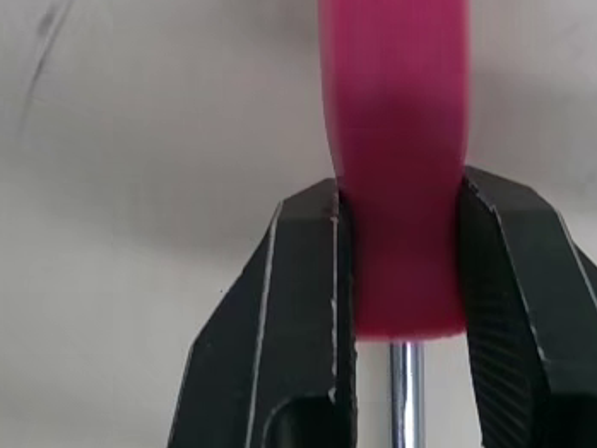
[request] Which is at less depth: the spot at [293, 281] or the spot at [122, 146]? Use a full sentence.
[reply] Comparing how far the spot at [293, 281] and the spot at [122, 146] are from the camera, the nearer is the spot at [293, 281].
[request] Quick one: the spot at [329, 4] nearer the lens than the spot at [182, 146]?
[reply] yes
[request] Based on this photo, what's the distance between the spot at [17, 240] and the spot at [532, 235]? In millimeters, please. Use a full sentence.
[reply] The direct distance between the spot at [17, 240] and the spot at [532, 235] works out to 93 mm.
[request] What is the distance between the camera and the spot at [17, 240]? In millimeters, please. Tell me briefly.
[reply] The spot at [17, 240] sits 125 mm from the camera.
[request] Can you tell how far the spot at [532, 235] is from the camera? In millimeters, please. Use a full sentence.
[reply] From the viewpoint of this photo, the spot at [532, 235] is 71 mm away.
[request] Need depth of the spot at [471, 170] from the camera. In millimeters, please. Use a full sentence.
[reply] The distance from the camera to the spot at [471, 170] is 91 mm.
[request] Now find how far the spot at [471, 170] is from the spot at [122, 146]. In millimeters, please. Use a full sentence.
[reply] The spot at [471, 170] lies at a distance from the spot at [122, 146] of about 63 mm.
